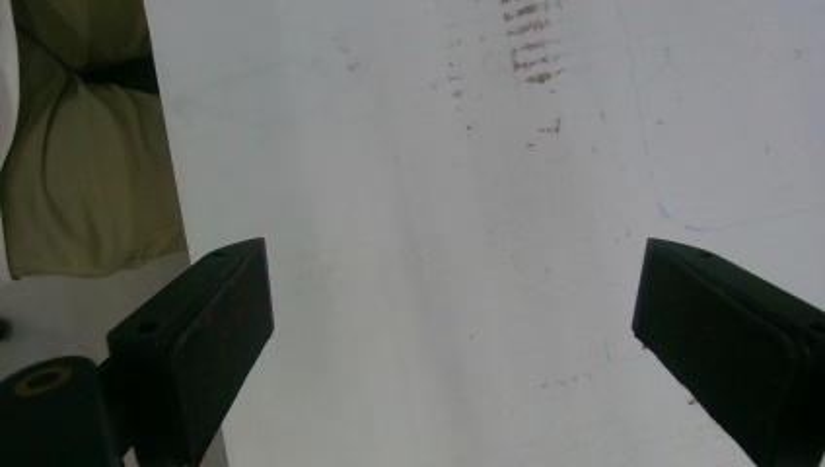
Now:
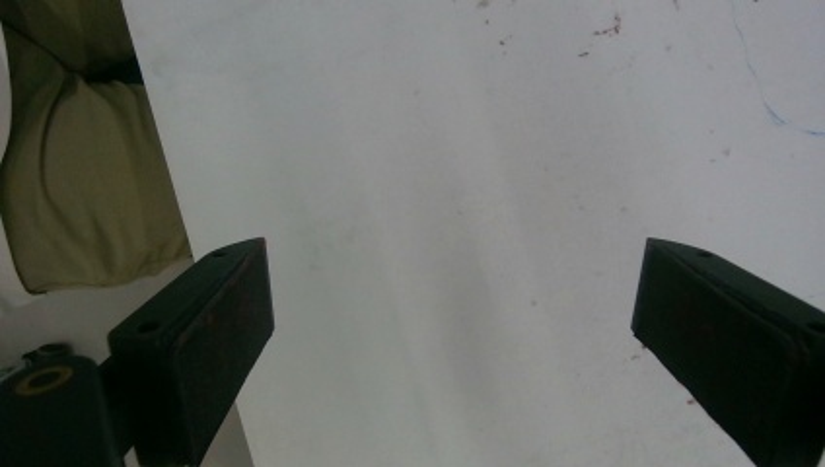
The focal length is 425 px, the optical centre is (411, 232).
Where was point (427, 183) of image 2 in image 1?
[397, 233]
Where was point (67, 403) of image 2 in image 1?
on the gripper
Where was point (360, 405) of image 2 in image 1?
[326, 407]
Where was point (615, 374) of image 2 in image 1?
[528, 396]
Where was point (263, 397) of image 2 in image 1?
[245, 395]
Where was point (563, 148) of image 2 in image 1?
[507, 217]
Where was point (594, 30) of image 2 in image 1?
[540, 127]
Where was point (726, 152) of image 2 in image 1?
[627, 234]
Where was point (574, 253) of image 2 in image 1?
[507, 300]
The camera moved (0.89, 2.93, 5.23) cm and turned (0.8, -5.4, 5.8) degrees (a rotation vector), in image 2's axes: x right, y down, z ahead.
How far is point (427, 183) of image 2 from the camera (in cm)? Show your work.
Same point in image 1: (397, 233)
Lens distortion: small
With the camera's turn undone = (397, 233) rotated by (-0.8, 5.4, -5.8) degrees = (438, 238)
Shift in y = 238 − 183 = 55 px
Pixels from centre = 238 − 232 = 6 px
Depth = (focal length × move down − pixels from centre × move ahead) / shift = (425 × 2.93 − 6 × 5.23) / 55 = (1245.25 − 31.38) / 55 = 1213.87 / 55 = 22.1 cm
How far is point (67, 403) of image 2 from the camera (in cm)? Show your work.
Same point in image 1: it moves with the camera, so can't triangulate
Estimated depth ≈ 5.4 cm
